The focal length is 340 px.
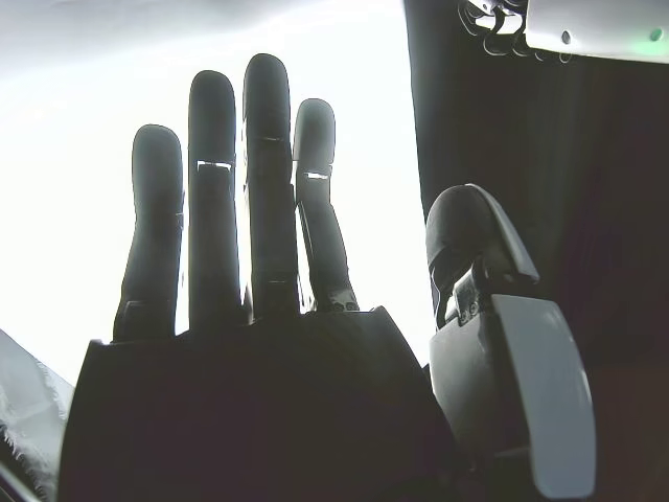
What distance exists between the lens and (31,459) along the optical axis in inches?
13.66

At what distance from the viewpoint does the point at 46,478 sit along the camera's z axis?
1.173 ft

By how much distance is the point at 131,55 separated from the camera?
25.9cm

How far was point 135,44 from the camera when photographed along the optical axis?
0.257 meters
